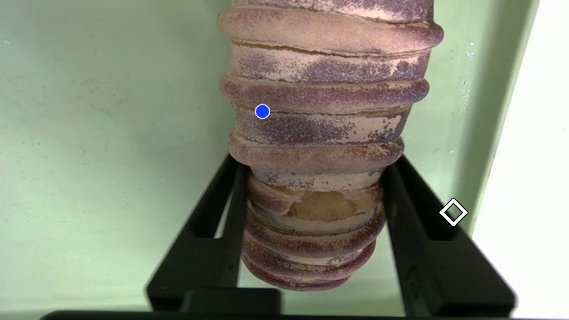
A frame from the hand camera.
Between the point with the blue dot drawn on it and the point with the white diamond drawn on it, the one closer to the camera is the point with the blue dot drawn on it.
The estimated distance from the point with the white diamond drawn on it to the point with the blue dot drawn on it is 119 mm.
